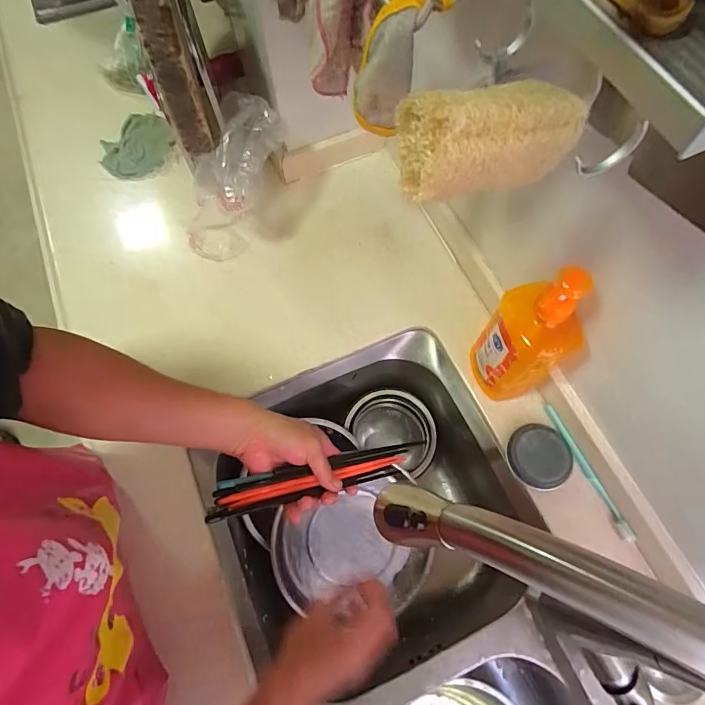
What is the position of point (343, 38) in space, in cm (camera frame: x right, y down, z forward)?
(-0.8, -28.8, 40.0)

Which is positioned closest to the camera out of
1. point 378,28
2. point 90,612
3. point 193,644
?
point 90,612

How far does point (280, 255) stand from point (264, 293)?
0.231ft

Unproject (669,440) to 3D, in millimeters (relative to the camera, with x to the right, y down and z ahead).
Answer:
(447, 124, 618)

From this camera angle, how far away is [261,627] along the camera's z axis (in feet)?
1.799

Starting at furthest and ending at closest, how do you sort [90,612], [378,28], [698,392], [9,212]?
1. [9,212]
2. [698,392]
3. [378,28]
4. [90,612]

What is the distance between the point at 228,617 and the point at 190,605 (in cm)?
5.0

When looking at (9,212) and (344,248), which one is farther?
(9,212)

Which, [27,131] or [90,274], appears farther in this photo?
[27,131]

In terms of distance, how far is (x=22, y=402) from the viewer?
37.6cm

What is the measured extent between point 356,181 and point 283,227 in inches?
6.05

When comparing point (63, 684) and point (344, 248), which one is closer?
point (63, 684)

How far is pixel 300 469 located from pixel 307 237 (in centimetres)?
39.4

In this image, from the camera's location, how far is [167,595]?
544 millimetres

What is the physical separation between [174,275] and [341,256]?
27.6 cm

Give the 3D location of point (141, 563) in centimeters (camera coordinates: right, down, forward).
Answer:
(-26.7, 26.7, 56.1)

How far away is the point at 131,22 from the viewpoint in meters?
0.794

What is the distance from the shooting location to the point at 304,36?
755 mm

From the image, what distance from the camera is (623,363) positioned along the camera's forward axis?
61.8 centimetres

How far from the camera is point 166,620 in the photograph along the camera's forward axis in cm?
53.0

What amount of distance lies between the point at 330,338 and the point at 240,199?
23.0 cm

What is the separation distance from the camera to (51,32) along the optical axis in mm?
906

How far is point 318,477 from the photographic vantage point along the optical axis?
1.594 feet
